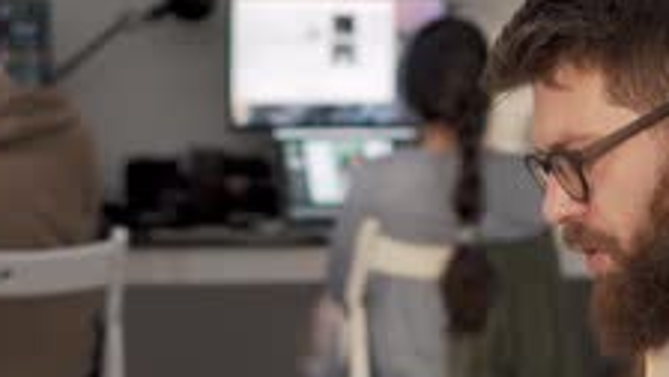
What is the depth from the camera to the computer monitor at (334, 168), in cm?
525.4
